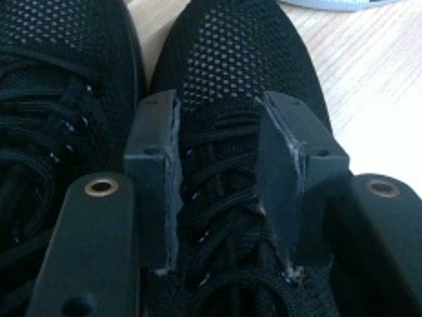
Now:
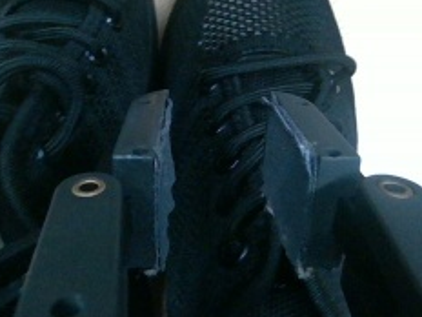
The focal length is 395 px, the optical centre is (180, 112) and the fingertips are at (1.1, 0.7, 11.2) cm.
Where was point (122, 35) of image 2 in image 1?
[104, 99]
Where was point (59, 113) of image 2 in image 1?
[37, 192]
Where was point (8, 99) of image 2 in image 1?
out of view
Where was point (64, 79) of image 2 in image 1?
[44, 154]
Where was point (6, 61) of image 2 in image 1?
out of view
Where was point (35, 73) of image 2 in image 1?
[16, 152]
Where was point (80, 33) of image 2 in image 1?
[61, 106]
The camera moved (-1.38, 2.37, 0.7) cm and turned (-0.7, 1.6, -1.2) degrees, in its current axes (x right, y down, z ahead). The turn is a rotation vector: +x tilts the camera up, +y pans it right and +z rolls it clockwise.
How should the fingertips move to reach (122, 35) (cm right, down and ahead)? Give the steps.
Match in image 1: (104, 99)
Lens distortion: small
Corrected for the turn = (104, 99) rotated by (0.7, -1.6, 1.2) degrees = (93, 92)
Shift in y = 92 − 35 = 57 px
Pixels from centre = 92 − 112 = -20 px
Depth = (focal length × move down − pixels from centre × move ahead) ÷ shift = (395 × 2.37 − (-20) × 0.7) ÷ 57 = (936.15 − (-14)) ÷ 57 = 950.15 ÷ 57 = 16.7 cm
Right of the camera = (x − centre x) × depth ÷ focal length = (122 − 180) × 16.7 ÷ 395 = -2.5 cm
Down from the camera = (y − centre y) × depth ÷ focal length = (35 − 112) × 16.7 ÷ 395 = -3.3 cm
From the fingertips = (right, down, depth) − fingertips = (-2.5, -3.3, 16.7) − (1.1, 0.7, 11.2) = (-3.6, -4.0, 5.5) cm
If I closed now, would that point be between the fingertips? no
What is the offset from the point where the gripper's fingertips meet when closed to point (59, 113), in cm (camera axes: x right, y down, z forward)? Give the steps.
Match in image 1: (37, 192)
Lens distortion: small
Corrected for the turn = (37, 192) rotated by (0.7, -1.6, 1.2) degrees = (23, 185)
Shift in y = 185 − 113 = 72 px
Pixels from centre = 185 − 112 = 73 px
Depth = (focal length × move down − pixels from centre × move ahead) ÷ shift = (395 × 2.37 − 73 × 0.7) ÷ 72 = (936.15 − 51.1) ÷ 72 = 885.05 ÷ 72 = 12.3 cm
Right of the camera = (x − centre x) × depth ÷ focal length = (59 − 180) × 12.3 ÷ 395 = -3.8 cm
Down from the camera = (y − centre y) × depth ÷ focal length = (113 − 112) × 12.3 ÷ 395 = 0.0 cm
From the fingertips = (right, down, depth) − fingertips = (-3.8, 0.0, 12.3) − (1.1, 0.7, 11.2) = (-4.9, -0.7, 1.1) cm
If I closed now, would that point be between the fingertips? maybe
